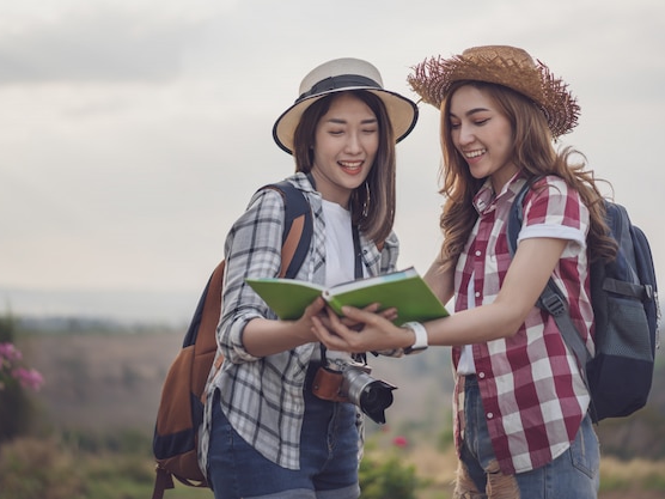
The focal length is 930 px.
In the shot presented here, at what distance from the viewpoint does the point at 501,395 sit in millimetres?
2813

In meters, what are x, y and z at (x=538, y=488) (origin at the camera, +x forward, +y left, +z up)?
(2.74, -0.61, -0.71)

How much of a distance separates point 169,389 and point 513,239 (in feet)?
3.89

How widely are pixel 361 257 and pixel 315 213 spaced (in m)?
0.24

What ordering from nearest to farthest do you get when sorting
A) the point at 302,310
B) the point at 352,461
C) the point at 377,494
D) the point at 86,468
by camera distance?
the point at 302,310, the point at 352,461, the point at 377,494, the point at 86,468

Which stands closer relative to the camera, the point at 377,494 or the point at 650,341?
the point at 650,341

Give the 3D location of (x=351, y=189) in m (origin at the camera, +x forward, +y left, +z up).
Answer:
(3.18, -0.06, 0.20)

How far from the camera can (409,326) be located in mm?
2565

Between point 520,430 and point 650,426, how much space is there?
657 cm

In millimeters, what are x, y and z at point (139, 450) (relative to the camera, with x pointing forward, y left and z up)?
(9422, 1953, -2032)

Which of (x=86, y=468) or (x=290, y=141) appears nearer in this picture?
(x=290, y=141)

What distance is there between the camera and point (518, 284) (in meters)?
2.65

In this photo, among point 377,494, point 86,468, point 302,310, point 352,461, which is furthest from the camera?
point 86,468

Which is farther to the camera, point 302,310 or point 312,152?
point 312,152

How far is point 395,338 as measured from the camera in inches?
99.4

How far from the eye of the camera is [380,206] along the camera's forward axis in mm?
3153

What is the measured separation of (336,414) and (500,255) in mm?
719

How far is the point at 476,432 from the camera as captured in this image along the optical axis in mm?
2903

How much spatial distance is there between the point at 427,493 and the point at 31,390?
3.98 meters

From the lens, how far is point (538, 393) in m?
2.77

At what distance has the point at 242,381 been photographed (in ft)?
9.21

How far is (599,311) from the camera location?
2.87 meters

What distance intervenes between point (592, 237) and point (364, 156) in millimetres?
776
